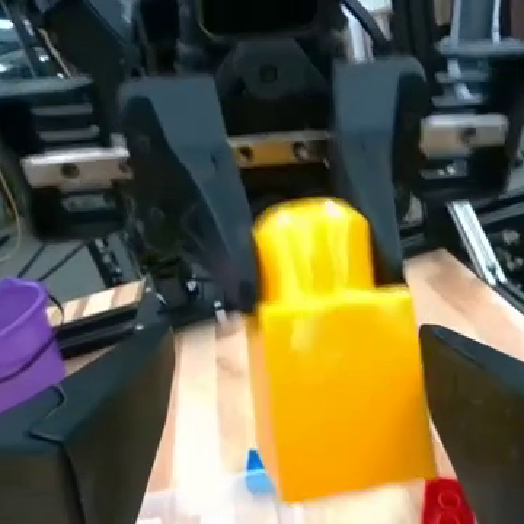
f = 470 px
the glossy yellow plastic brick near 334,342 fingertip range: 20 mm
